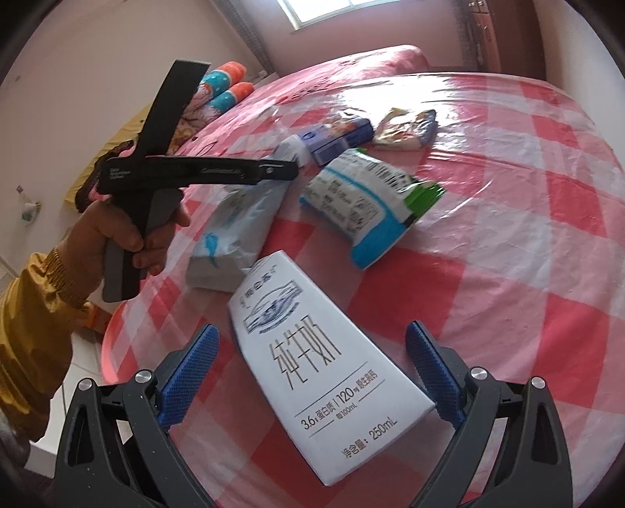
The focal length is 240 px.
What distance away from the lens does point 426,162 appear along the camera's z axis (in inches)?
6.89

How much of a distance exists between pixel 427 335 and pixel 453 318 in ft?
0.090

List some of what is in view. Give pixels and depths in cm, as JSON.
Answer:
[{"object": "milk carton", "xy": [320, 363], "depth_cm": 9.5}]

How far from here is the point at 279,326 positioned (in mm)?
117

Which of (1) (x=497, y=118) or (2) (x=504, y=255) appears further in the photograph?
(1) (x=497, y=118)

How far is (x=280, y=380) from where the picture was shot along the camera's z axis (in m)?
0.098

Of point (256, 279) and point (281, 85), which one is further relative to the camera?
point (281, 85)

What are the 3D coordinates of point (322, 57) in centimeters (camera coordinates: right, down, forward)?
(8.5, -224.6, 198.4)

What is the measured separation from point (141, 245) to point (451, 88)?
404 millimetres

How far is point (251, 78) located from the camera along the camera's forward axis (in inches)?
86.06

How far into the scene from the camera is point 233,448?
0.376 ft

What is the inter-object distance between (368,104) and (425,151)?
0.153m

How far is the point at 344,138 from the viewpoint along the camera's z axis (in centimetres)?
21.6

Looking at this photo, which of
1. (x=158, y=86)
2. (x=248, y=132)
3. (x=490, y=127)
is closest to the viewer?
(x=490, y=127)

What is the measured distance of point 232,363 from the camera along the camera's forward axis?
153mm

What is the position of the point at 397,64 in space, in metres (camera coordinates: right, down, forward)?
(0.365, -0.849, 0.749)

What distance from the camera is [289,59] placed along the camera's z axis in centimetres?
212.3

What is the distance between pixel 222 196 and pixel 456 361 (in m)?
0.313
